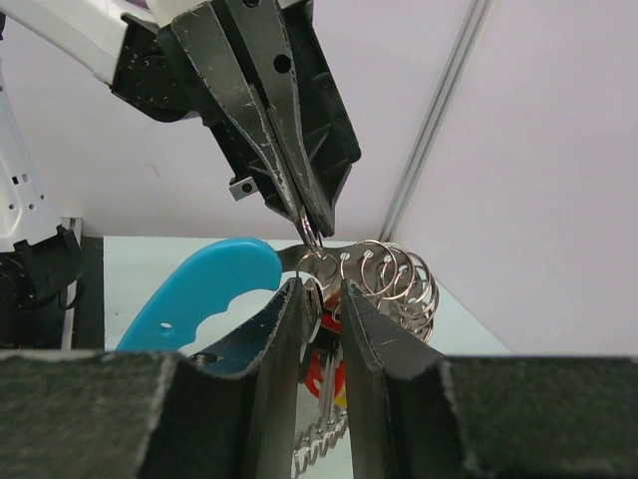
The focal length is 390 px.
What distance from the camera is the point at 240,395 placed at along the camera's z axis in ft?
0.156

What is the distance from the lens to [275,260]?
0.156 m

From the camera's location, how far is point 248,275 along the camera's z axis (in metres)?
0.157

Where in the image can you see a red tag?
[338, 372]

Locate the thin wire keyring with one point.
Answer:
(311, 239)

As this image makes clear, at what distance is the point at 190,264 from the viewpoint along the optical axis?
0.503 ft

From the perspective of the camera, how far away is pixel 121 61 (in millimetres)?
278

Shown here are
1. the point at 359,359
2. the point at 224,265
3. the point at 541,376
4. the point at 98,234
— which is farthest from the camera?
the point at 98,234

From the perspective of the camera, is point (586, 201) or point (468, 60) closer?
point (586, 201)

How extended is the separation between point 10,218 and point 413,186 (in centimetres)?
85.1

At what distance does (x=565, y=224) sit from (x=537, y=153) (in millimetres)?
146

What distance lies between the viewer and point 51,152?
65.2cm

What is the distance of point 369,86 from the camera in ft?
2.800

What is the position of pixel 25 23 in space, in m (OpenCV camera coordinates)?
(-0.228, -0.167, 0.296)

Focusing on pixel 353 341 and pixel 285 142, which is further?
pixel 285 142

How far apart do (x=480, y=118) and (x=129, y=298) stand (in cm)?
77.8

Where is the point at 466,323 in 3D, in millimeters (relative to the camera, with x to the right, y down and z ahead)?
(298, 170, 812)

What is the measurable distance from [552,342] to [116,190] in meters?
0.858

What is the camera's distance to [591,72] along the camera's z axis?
657 mm
